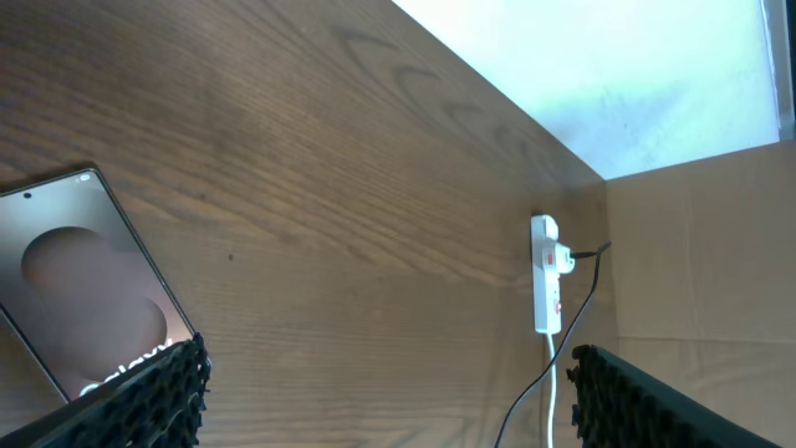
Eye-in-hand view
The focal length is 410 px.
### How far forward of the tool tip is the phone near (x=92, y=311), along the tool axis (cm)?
13.4

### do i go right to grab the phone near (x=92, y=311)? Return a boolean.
False

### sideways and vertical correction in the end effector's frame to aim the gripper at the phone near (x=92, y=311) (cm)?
left by 19.7 / down by 9.0

